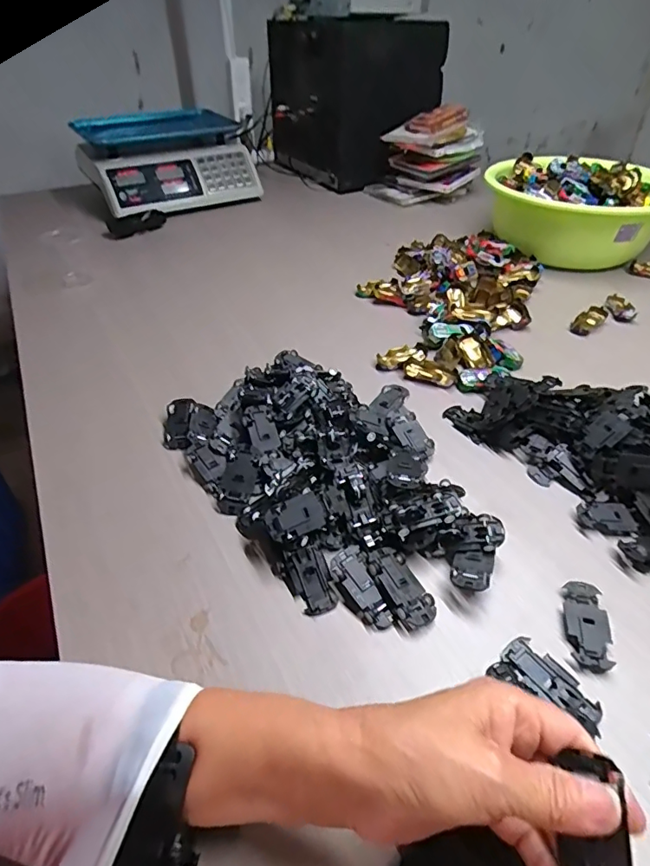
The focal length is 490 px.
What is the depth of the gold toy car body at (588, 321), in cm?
70.3
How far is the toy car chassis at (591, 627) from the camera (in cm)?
36.3
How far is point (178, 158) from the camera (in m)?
1.089
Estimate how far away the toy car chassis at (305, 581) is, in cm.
38.9
